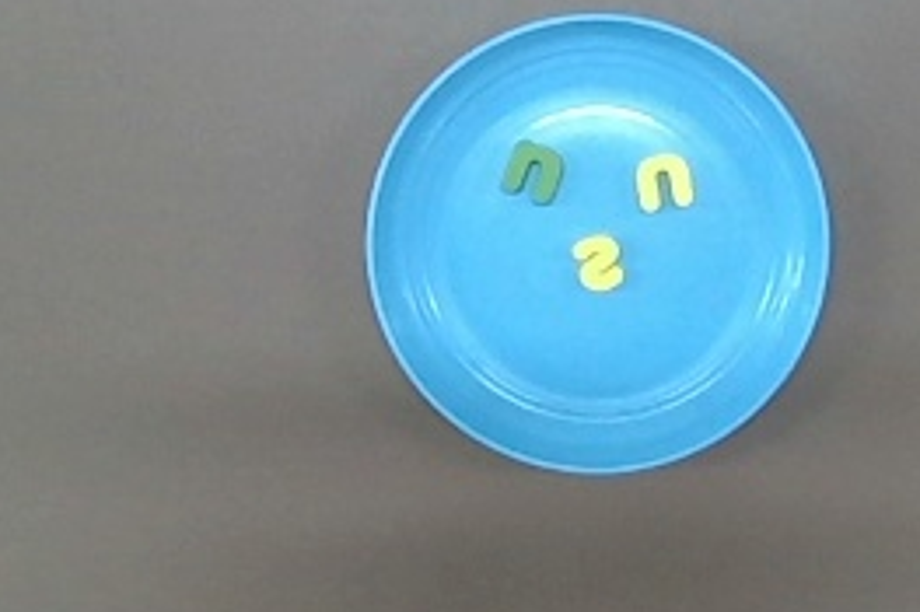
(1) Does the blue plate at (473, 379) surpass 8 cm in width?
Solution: Yes.
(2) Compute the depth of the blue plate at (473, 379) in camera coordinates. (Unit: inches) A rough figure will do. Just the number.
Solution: 24
